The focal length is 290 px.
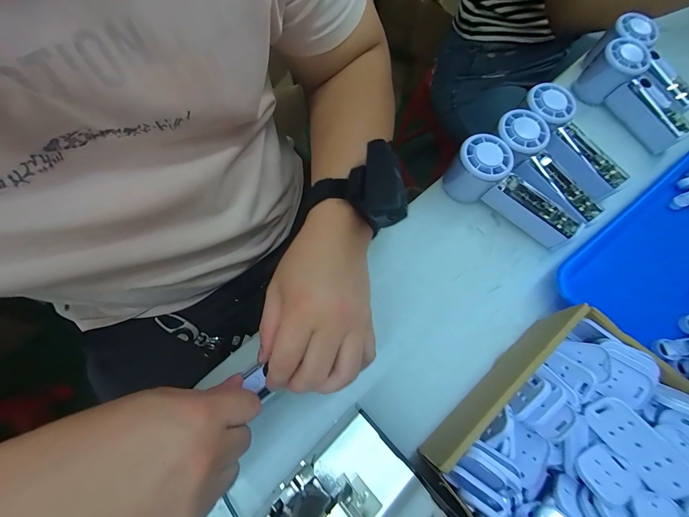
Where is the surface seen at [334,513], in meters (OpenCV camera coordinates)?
(-0.006, 0.147, 0.170)

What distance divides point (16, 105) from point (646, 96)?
0.615 meters

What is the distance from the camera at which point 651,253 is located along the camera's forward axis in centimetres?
41.0

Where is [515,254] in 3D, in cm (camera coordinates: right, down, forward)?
(19.5, -0.5, 33.6)

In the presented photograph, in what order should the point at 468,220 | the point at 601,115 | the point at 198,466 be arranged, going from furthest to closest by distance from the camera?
the point at 601,115, the point at 468,220, the point at 198,466

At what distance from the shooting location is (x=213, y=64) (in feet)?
0.647

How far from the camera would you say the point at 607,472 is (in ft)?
0.658

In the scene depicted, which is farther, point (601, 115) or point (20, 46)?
point (601, 115)

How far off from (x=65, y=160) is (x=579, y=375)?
0.389 meters

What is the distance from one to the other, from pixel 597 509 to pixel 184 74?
389 millimetres

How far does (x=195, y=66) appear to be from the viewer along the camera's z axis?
7.53 inches

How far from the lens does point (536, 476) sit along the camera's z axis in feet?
0.690

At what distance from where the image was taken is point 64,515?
0.142 m

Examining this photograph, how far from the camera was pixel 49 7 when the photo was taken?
13.6cm

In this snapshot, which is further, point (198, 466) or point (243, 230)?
point (243, 230)

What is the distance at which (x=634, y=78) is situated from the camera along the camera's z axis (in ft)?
1.226

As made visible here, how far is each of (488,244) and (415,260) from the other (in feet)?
0.289

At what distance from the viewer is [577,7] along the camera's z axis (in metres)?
0.569

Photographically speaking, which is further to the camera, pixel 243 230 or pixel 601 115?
pixel 601 115

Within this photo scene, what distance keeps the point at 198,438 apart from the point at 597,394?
0.940ft

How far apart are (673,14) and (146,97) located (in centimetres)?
81.6

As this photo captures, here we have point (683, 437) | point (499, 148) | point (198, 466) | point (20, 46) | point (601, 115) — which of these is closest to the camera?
point (20, 46)

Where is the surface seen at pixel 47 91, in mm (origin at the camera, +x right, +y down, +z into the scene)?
(-149, -84, 147)
